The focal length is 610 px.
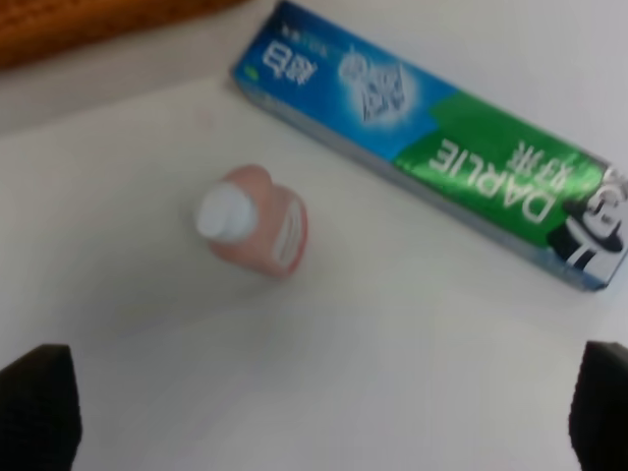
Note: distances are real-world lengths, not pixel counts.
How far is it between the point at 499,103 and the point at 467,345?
0.468ft

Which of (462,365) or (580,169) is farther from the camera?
(462,365)

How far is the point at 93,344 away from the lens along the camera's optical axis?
0.40 m

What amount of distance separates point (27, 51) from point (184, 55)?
0.10 m

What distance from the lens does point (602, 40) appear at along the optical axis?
359mm

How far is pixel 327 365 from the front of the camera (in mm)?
364

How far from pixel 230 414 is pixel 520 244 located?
0.20 metres

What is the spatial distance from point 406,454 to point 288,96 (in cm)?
21.3

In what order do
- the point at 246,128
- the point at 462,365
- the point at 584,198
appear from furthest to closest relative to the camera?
the point at 246,128 → the point at 462,365 → the point at 584,198

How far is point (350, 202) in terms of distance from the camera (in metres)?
0.38

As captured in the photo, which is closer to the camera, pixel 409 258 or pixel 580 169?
pixel 580 169

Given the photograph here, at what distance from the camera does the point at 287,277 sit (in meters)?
0.38

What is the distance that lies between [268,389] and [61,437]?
0.27 m

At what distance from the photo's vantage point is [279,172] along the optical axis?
1.272ft

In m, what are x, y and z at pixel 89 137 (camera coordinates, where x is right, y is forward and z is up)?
(-0.152, 0.418, 0.066)

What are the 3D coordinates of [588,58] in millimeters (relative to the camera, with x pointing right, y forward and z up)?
(158, 359, 102)

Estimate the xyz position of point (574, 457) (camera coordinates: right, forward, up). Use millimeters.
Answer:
(139, 330, -118)

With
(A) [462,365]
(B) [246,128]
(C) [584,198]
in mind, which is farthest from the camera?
(B) [246,128]

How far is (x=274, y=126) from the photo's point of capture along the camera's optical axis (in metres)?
0.39

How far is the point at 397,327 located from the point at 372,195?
80mm

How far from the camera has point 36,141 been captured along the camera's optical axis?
426 millimetres

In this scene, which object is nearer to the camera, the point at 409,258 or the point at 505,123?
the point at 505,123

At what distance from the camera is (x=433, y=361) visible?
352 millimetres
